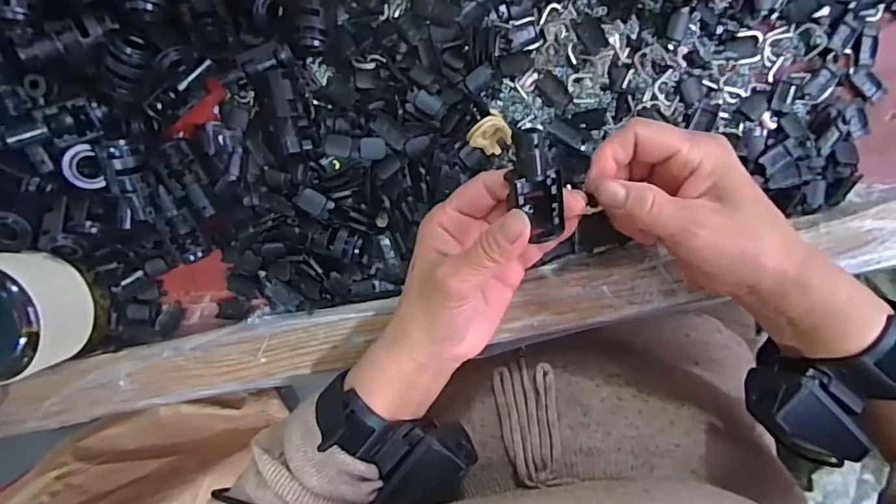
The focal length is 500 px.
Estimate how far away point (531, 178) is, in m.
0.23
